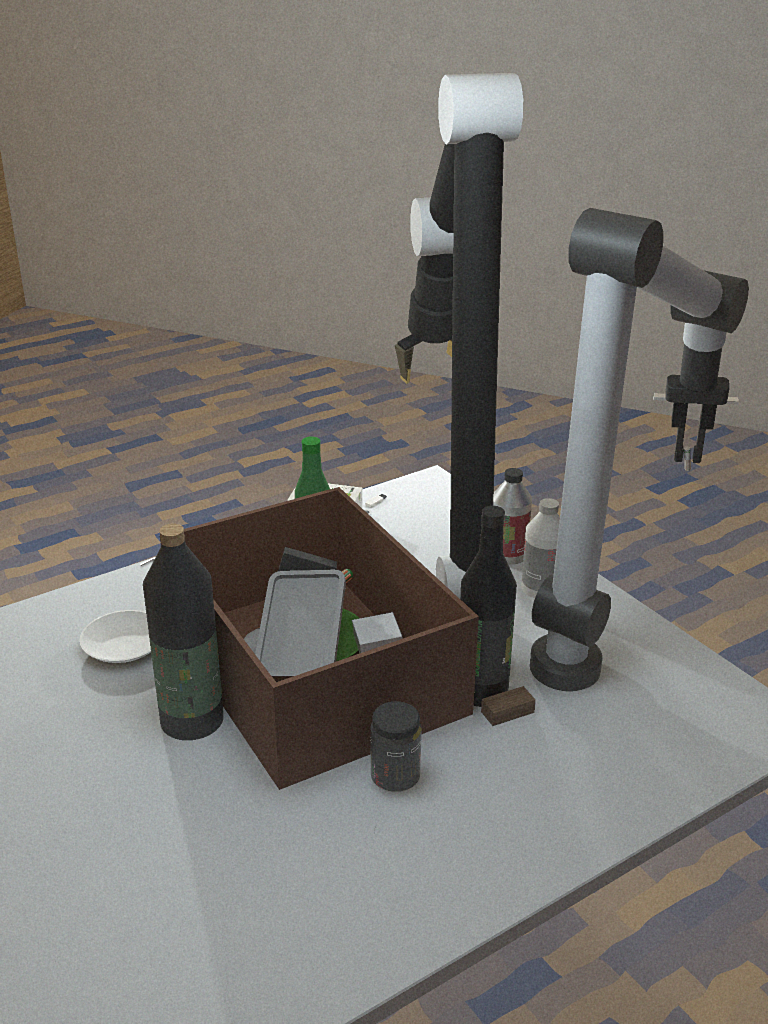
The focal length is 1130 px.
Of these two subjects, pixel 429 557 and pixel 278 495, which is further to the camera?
pixel 278 495

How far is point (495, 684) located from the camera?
1.586 metres

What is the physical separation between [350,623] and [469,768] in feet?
1.105

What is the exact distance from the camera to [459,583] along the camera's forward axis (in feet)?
5.434

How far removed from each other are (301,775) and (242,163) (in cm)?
357.0

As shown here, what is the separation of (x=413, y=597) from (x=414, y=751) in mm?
280

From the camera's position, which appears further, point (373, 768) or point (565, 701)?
point (565, 701)

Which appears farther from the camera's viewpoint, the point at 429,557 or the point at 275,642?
the point at 429,557

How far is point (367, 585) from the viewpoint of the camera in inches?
70.14

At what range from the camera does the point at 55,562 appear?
3457mm

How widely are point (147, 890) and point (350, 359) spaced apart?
364.1 cm

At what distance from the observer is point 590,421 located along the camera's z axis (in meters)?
1.441

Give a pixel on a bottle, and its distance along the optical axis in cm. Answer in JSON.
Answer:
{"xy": [514, 514], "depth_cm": 186.7}

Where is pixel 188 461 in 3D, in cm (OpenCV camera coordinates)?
(-69.6, -18.0, 402.0)

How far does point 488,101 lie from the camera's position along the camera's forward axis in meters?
1.376

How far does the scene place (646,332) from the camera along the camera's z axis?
4.237 metres

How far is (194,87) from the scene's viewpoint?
4.471m

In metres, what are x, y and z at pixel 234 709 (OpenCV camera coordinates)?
(-0.206, 0.271, 1.553)
